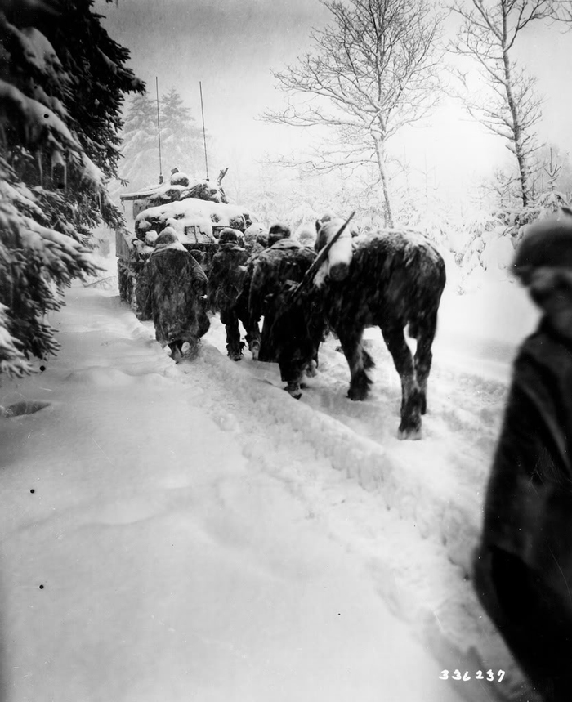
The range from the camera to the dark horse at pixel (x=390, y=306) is 3.7 m.
